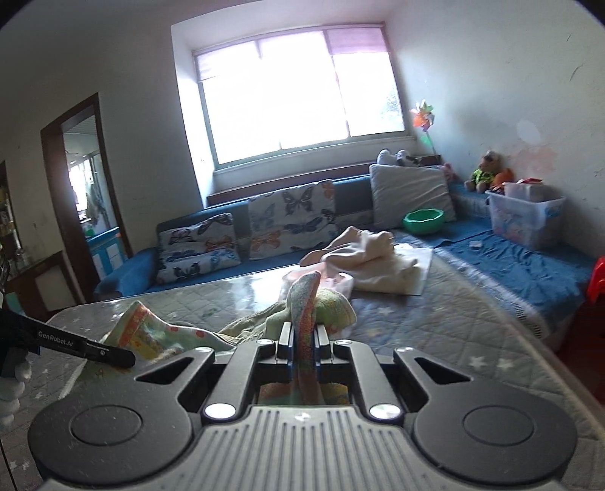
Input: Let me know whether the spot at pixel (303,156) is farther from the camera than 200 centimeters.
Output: Yep
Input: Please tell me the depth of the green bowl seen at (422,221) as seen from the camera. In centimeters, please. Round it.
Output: 154 centimeters
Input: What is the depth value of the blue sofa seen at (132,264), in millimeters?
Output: 1648 millimeters
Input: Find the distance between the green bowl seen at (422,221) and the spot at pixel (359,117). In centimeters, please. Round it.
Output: 168 centimeters
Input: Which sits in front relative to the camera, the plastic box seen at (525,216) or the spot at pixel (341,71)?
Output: The plastic box seen at (525,216)
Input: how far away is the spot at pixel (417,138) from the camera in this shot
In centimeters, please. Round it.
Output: 251 centimeters
